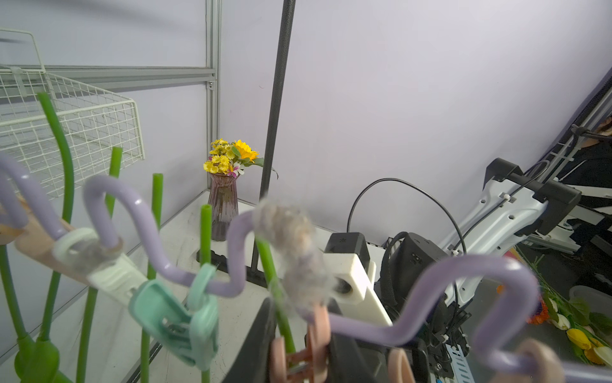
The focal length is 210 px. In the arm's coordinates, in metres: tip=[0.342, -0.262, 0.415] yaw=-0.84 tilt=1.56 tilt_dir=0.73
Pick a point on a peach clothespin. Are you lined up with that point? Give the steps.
Peach clothespin: pixel (283, 367)
Spot straight below the gripper: (301, 310)
Error right in the image ~ -0.009 m
Error up in the image ~ -0.030 m
Image right, in the arm's axes = (cos(yaw), sin(yaw)) = (cos(-0.84), sin(-0.84)) = (0.667, -0.745)
Image up, in the arm's axes = (-sin(yaw), cos(yaw)) = (0.745, 0.667)
Move = error right * image right + error up * image up = -0.009 * (0.667, -0.745) + (-0.030) * (0.745, 0.667) = (-0.028, -0.013) m
Target = tip + move = (0.342, -0.262) + (-0.028, -0.013) = (0.314, -0.275) m
Distance to move = sqrt((-0.028)**2 + (-0.013)**2) = 0.031 m
Lined up (within 0.02 m)? 0.031 >= 0.02, so no
